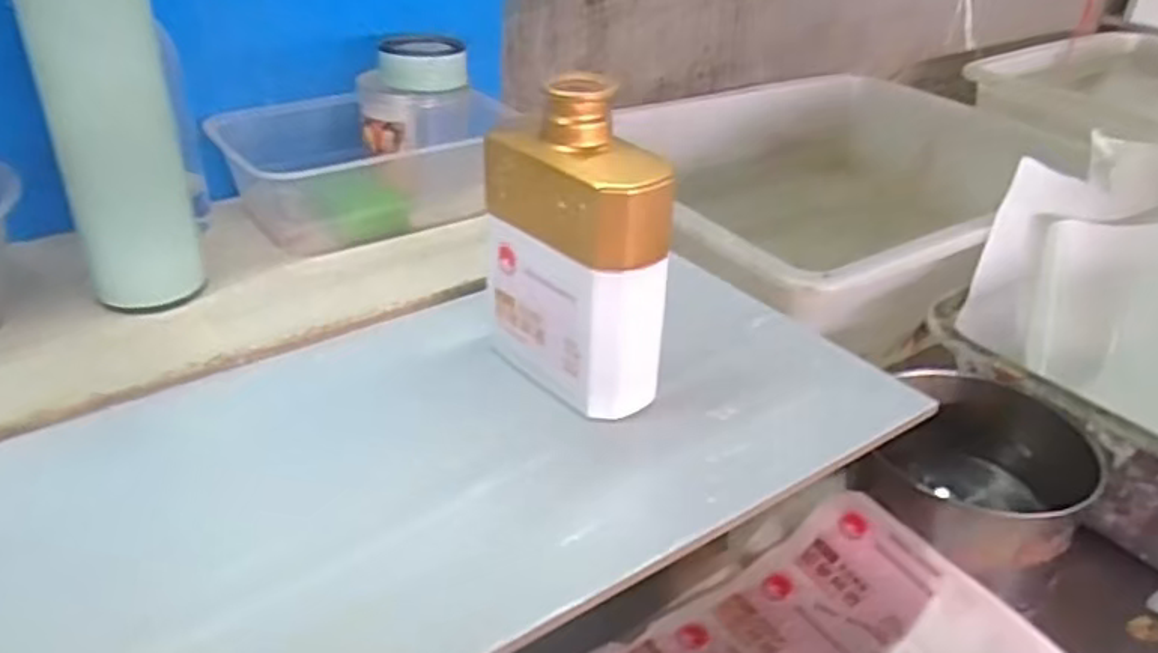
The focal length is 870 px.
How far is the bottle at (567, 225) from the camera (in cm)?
45.9
